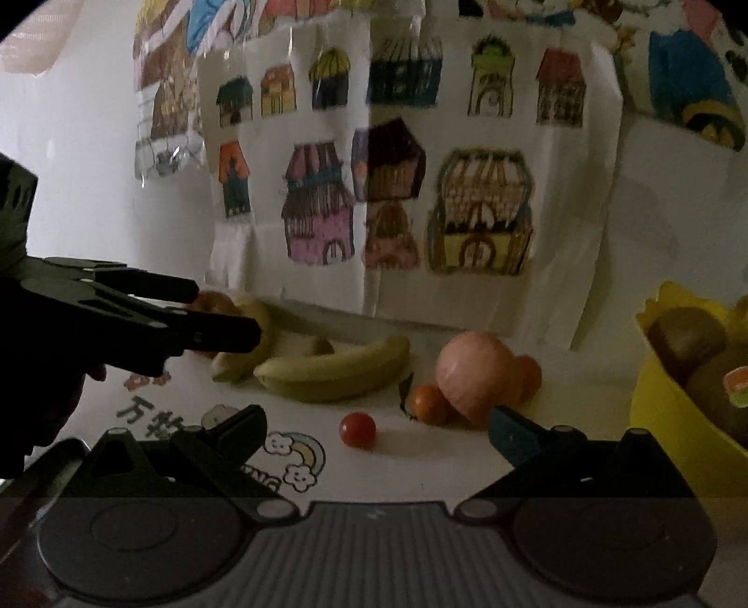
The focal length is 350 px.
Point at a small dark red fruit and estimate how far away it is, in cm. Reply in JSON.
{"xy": [356, 427], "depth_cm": 22.1}
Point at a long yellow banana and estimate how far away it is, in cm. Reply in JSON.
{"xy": [320, 379], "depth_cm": 25.8}
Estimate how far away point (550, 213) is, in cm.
22.5
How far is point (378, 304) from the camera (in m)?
0.306
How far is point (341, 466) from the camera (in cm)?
21.4
